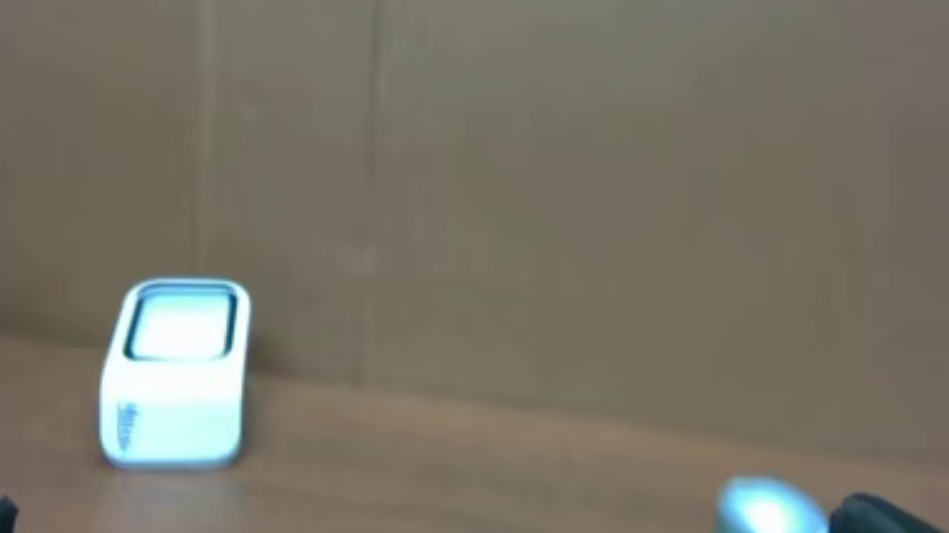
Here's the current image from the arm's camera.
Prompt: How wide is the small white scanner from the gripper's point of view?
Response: 3.5 in

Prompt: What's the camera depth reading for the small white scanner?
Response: 21.4 in

